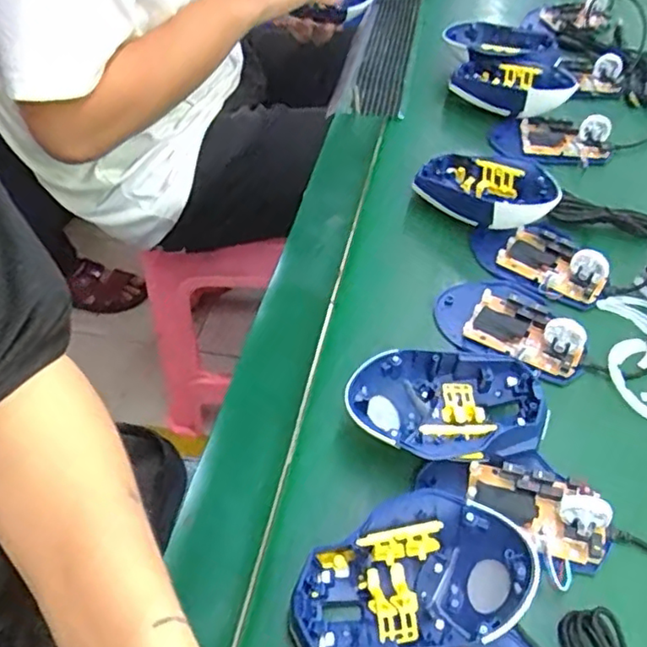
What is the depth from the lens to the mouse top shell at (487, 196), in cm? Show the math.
Edge pixels: (413, 180), (559, 203)
Actual size across the view: about 12.2 cm
Size in pixels = sqrt((559 - 413)^2 + (203 - 180)^2) = 148 px
Focal length: about 610 px
Distance from the camera = focal length * actual size / size in pixels = 610 * 12.2 / 148 = 50.3 cm
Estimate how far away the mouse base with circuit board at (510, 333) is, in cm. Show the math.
Edge pixels: (435, 299), (584, 353)
Actual size across the view: about 11.3 cm
Size in pixels = sqrt((584 - 435)^2 + (353 - 299)^2) = 158 px
Distance from the camera = focal length * actual size / size in pixels = 610 * 11.3 / 158 = 43.6 cm
